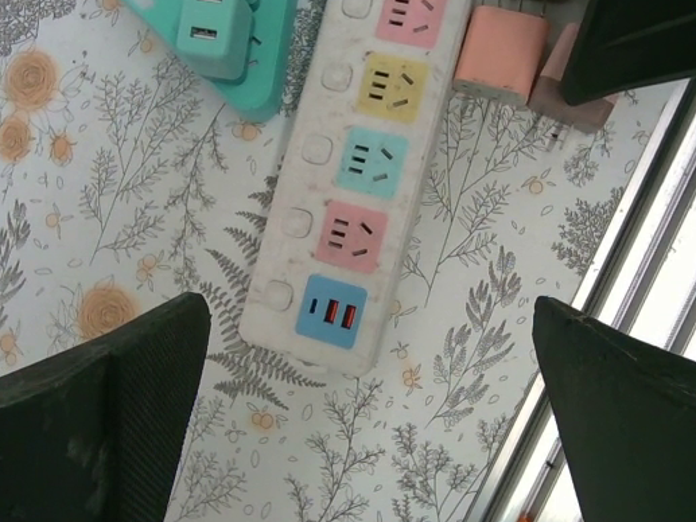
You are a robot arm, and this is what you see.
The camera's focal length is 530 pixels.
Point to the floral worktop, then give the depth in inches. -> (73, 186), 14.0 inches
the depth at pixel (486, 104)? -> 11.9 inches.
How far from the camera would you say pixel (310, 462) is? -> 12.8 inches.
